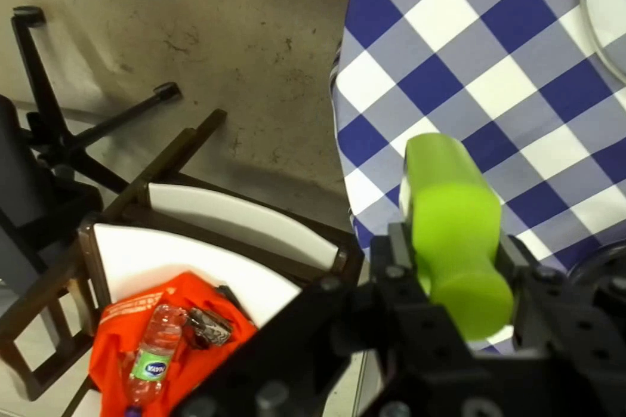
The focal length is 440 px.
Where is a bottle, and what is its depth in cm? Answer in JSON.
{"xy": [162, 335], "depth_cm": 83.3}
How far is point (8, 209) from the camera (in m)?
0.905
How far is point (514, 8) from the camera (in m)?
0.345
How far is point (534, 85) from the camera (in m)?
0.374
